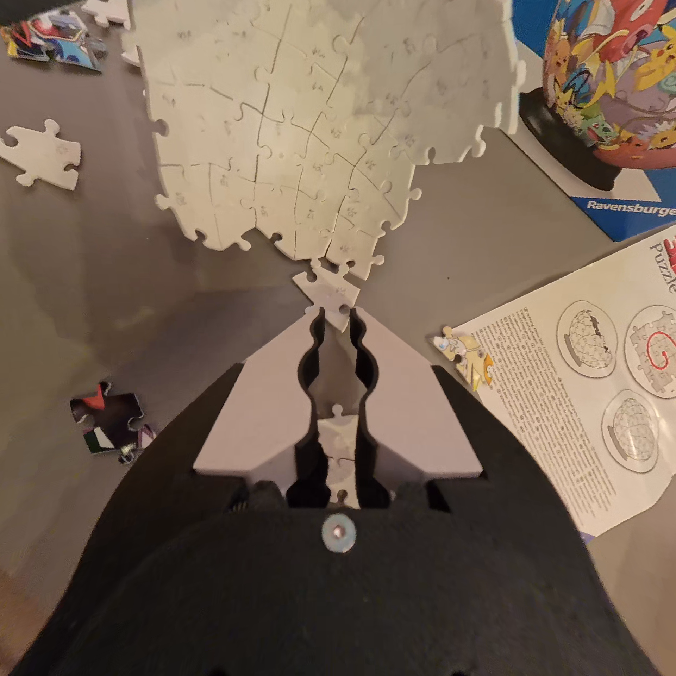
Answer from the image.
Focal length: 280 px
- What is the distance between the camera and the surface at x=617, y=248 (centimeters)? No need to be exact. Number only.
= 20
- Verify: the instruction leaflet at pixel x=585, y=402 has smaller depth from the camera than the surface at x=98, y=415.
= no
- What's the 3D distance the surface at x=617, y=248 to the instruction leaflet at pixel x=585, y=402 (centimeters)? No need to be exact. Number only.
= 11
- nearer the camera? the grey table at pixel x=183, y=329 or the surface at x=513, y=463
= surface at x=513, y=463
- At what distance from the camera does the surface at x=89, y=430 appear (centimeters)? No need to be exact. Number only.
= 13
